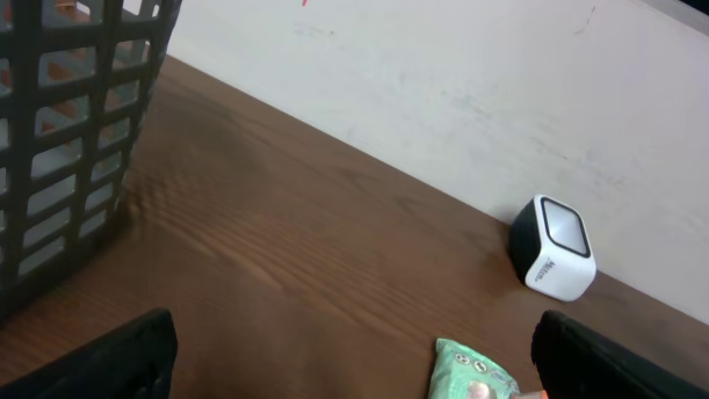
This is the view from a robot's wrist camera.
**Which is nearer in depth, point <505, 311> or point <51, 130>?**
Point <51, 130>

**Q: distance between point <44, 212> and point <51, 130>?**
Roughly 5.0 cm

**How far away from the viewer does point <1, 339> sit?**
Roughly 20.3 cm

